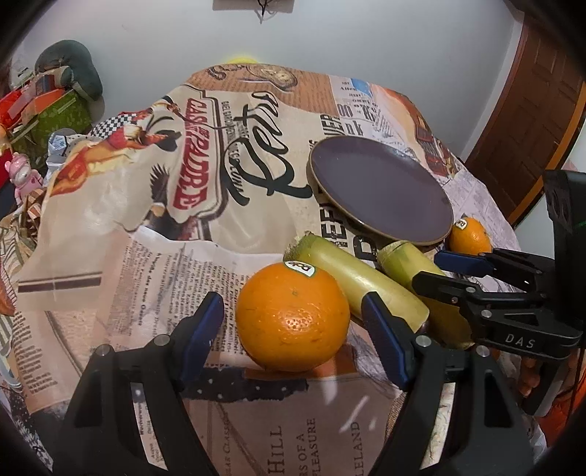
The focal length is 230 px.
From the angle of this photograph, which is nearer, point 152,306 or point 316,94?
point 152,306

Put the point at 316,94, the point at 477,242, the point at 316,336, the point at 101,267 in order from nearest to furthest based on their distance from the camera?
1. the point at 316,336
2. the point at 101,267
3. the point at 477,242
4. the point at 316,94

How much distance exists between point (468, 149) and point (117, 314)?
2556 mm

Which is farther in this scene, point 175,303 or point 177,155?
point 177,155

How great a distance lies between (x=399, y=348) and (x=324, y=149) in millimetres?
249

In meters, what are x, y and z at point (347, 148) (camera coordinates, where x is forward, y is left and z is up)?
(0.289, -0.074, 0.121)

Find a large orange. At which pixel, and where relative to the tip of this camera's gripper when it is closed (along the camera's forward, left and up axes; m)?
(293,317), offset (-0.032, 0.000, -0.003)

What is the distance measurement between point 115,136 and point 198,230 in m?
0.164

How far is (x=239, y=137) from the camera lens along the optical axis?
0.260m

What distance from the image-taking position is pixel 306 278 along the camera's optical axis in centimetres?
11.4

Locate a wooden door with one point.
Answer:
(531, 110)

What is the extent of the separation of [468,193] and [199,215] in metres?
0.427

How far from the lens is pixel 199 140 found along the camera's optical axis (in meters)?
0.250

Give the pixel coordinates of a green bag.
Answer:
(55,117)

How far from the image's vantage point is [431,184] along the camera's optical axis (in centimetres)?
27.3

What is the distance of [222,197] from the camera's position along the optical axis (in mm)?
202

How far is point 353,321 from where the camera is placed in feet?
0.498

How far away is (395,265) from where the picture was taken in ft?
0.555

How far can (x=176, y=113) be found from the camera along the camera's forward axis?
265 millimetres

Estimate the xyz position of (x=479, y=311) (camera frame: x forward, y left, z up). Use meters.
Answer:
(0.091, -0.107, -0.044)
